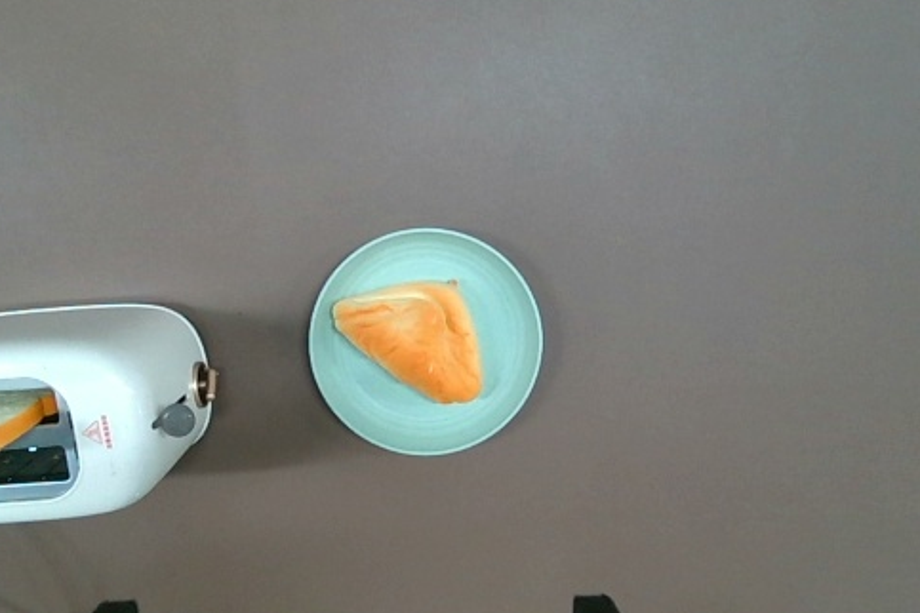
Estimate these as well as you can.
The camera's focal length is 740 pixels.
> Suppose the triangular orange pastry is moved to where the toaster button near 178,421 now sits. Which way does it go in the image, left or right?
Left.
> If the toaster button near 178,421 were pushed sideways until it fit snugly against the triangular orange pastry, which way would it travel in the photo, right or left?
Right.
